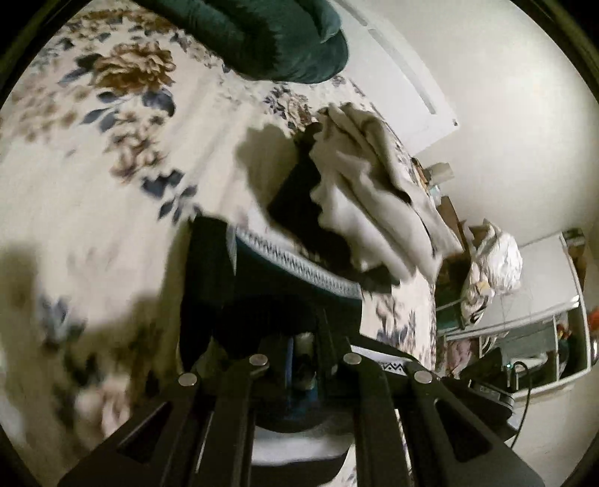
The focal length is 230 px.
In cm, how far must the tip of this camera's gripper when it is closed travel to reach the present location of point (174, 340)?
12.5

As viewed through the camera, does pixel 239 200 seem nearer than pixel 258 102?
Yes

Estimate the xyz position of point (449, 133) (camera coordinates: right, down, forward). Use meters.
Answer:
(1.021, -0.836, 1.177)

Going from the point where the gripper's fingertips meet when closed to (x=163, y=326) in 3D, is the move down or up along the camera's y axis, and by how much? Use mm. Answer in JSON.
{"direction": "down", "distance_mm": 28}

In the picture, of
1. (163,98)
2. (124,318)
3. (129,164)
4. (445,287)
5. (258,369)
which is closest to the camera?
(258,369)

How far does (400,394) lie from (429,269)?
32.7cm

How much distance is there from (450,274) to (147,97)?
212.0 centimetres

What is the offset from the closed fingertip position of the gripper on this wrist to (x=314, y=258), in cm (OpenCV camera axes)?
(1.8, -3.0, 20.2)

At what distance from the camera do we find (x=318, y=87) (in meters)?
0.579

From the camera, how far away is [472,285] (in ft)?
4.393

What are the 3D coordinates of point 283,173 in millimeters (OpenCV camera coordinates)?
(-29, -124, 335)

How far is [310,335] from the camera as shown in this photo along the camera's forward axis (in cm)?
10.2

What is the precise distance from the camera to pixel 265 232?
0.279m

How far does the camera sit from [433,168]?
1.466m

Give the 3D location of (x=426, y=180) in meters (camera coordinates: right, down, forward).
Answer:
(0.939, -0.562, 1.481)

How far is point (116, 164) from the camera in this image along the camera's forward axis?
15.7 cm

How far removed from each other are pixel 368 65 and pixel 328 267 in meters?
1.296

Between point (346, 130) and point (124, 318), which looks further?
point (346, 130)

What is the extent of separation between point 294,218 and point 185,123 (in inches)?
7.67

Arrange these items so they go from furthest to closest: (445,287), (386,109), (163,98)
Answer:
(445,287) > (386,109) > (163,98)

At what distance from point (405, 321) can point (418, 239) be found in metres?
0.265

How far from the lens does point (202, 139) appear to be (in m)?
0.241

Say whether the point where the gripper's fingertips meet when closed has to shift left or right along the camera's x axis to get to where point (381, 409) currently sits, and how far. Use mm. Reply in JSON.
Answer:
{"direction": "right", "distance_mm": 22}

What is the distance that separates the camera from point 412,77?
0.934 m

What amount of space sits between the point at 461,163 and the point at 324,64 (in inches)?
56.92

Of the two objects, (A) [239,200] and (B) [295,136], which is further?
(B) [295,136]

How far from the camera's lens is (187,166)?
21.9 centimetres
